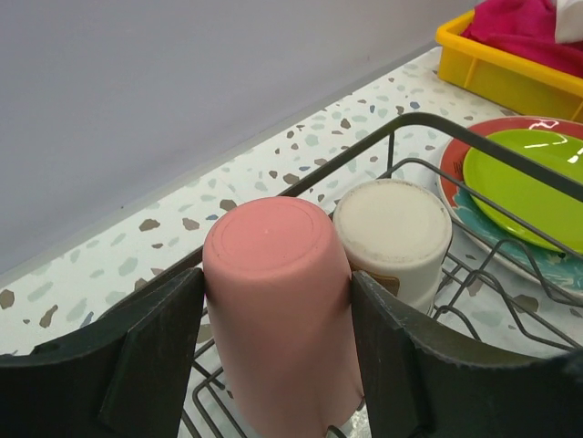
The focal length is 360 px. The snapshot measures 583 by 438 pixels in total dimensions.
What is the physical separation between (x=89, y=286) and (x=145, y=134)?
152mm

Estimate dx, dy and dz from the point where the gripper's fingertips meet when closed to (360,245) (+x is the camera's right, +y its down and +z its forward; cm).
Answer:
(4.1, -1.2, 3.8)

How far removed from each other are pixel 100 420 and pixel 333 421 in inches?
4.79

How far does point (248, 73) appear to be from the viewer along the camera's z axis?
0.388 metres

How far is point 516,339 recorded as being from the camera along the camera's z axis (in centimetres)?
25.8

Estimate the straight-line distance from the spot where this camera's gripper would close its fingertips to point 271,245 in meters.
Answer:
0.023

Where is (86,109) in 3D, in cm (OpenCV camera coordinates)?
(-18.0, -9.5, 30.0)

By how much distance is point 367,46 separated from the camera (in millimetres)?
491

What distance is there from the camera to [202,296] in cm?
14.2

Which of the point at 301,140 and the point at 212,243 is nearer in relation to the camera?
the point at 212,243

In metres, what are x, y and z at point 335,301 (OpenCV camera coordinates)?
(0.015, 0.030, 0.135)

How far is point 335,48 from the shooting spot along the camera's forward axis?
452 millimetres

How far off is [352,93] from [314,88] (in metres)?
0.050

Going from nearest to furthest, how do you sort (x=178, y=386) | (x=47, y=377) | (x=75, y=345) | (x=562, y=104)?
(x=47, y=377) < (x=75, y=345) < (x=178, y=386) < (x=562, y=104)

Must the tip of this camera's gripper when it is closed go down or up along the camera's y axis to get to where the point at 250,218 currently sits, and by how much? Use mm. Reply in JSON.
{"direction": "up", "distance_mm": 26}

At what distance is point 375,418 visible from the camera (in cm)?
10.7

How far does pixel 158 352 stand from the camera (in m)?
0.096

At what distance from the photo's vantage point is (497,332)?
26.2 cm

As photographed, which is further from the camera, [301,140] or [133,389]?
[301,140]

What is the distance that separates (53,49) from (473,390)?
0.331m

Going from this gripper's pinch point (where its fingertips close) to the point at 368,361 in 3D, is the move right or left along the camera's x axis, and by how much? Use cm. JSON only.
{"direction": "right", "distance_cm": 3.2}

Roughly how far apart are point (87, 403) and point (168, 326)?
0.041 metres

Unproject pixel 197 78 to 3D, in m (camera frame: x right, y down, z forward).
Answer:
(-0.100, -0.143, 0.351)

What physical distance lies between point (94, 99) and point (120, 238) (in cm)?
12.4

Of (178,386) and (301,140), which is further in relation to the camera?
(301,140)

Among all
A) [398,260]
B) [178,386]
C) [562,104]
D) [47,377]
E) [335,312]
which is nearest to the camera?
[47,377]

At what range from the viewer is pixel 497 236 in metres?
0.293
